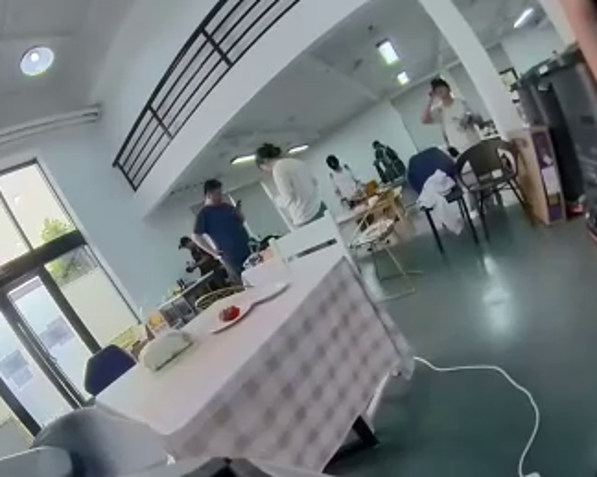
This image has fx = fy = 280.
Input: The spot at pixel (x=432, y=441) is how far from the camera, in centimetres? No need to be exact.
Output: 81 cm
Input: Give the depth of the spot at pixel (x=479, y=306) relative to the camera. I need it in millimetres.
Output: 1478 mm
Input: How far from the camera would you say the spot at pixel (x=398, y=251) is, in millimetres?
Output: 3077 mm
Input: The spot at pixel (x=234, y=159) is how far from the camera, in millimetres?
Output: 5367 mm
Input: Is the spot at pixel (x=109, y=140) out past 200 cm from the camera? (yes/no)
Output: yes
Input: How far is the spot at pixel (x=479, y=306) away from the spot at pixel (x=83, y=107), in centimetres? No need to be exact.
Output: 639 cm
